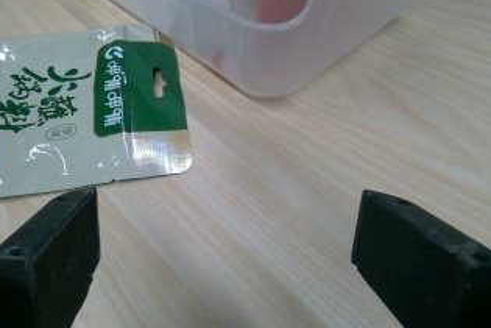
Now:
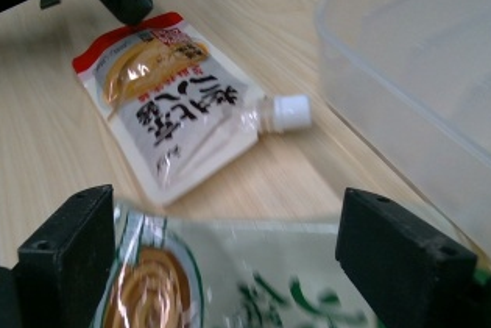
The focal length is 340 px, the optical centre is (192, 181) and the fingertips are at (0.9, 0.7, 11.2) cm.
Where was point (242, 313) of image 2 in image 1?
[14, 89]
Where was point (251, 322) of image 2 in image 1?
[21, 92]
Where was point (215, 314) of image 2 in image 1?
out of view
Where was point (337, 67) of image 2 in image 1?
out of view
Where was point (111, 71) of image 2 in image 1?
out of view
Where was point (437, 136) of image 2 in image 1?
out of view
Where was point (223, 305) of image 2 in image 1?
[1, 87]
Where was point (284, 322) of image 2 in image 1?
[42, 88]
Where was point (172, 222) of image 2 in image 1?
out of view
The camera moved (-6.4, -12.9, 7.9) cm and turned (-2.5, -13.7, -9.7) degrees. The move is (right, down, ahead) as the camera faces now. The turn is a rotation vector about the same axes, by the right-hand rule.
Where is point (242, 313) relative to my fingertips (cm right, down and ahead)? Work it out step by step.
Same point in image 1: (14, 89)
Lens distortion: small
With the camera's turn undone = (14, 89) rotated by (2.5, 13.7, 9.7) degrees = (123, 61)
Shift in y = 61 − 313 = -252 px
Pixels from centre = 61 − 181 = -120 px
Depth = (focal length × move down − pixels from centre × move ahead) ÷ shift = (340 × (-12.9) − (-120) × 7.9) ÷ (-252) = (-4386 − (-948)) ÷ (-252) = -3438 ÷ (-252) = 13.6 cm
Right of the camera = (x − centre x) × depth ÷ focal length = (242 − 192) × 13.6 ÷ 340 = 2.0 cm
Down from the camera = (y − centre y) × depth ÷ focal length = (313 − 181) × 13.6 ÷ 340 = 5.3 cm
Offset = (right, down, depth) − fingertips = (2.0, 5.3, 13.6) − (0.9, 0.7, 11.2) = (1.1, 4.6, 2.4) cm
Would closing now pinch that exact spot? no
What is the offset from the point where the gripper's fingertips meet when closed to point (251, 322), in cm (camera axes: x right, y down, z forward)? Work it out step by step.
Same point in image 1: (21, 92)
Lens distortion: small
With the camera's turn undone = (21, 92) rotated by (2.5, 13.7, 9.7) degrees = (129, 64)
Shift in y = 64 − 322 = -258 px
Pixels from centre = 64 − 181 = -117 px
Depth = (focal length × move down − pixels from centre × move ahead) ÷ shift = (340 × (-12.9) − (-117) × 7.9) ÷ (-258) = (-4386 − (-924.3)) ÷ (-258) = -3461.7 ÷ (-258) = 13.4 cm
Right of the camera = (x − centre x) × depth ÷ focal length = (251 − 192) × 13.4 ÷ 340 = 2.3 cm
Down from the camera = (y − centre y) × depth ÷ focal length = (322 − 181) × 13.4 ÷ 340 = 5.6 cm
Offset = (right, down, depth) − fingertips = (2.3, 5.6, 13.4) − (0.9, 0.7, 11.2) = (1.4, 4.9, 2.2) cm
Would closing now pinch that exact spot? no
